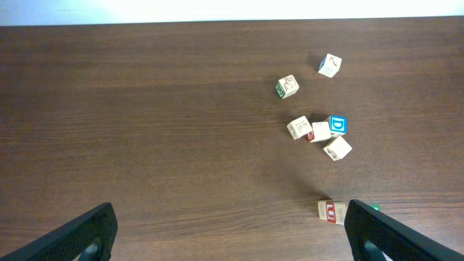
1. Along the line the hand is pointing, how far ahead of the fingertips does the large pale block near (x=299, y=127) lie (cm)? Tell me briefly.
31.0 centimeters.
2. does the gripper need to shift left to line up with the large pale block near (x=299, y=127)
(Y/N)
N
